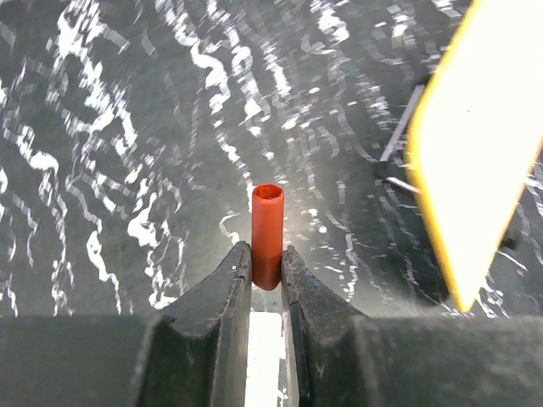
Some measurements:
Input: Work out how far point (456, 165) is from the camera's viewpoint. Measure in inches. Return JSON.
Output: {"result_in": 8.5}
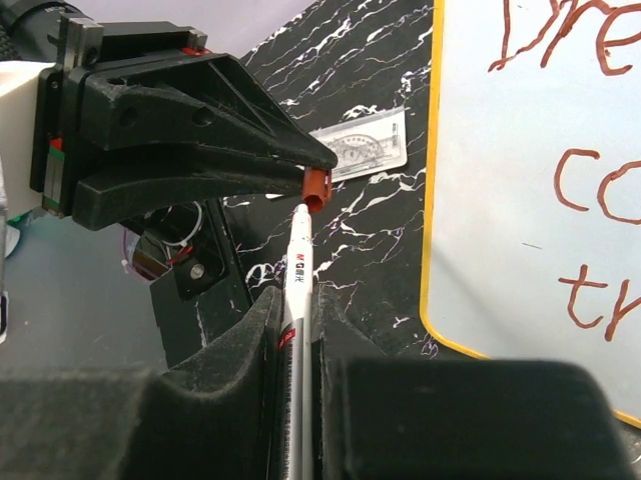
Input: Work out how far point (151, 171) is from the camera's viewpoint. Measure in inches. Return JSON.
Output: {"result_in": 7.1}
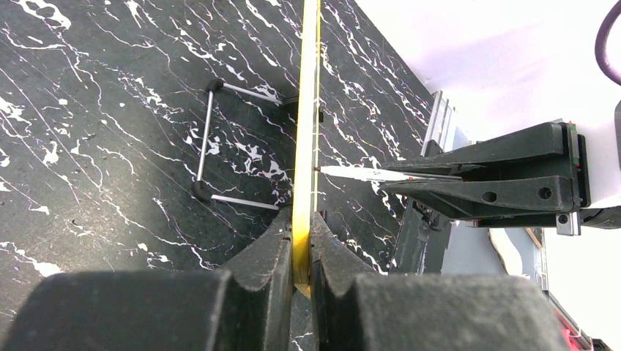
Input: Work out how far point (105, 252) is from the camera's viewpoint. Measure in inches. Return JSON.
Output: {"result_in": 10.7}
